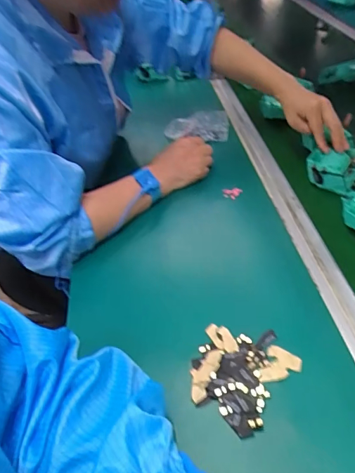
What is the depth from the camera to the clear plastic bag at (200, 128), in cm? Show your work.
Edge pixels: (166, 126), (229, 126)
True span across the line of sight: about 12.0 cm
Apparent span = 229 - 166 = 63 px
Focal length: about 420 px
Depth = focal length * true span / apparent span = 420 * 12.0 / 63 = 80.0 cm
